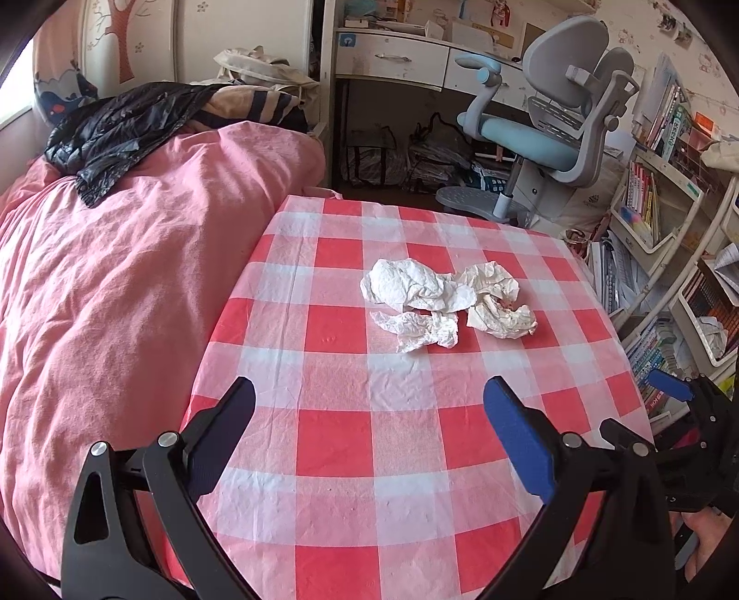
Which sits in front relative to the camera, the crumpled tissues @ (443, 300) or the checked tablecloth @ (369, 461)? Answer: The checked tablecloth
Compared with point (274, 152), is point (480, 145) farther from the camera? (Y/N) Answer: Y
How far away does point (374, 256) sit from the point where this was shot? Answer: 34.6 cm
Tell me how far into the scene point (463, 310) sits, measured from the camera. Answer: 30.3 cm
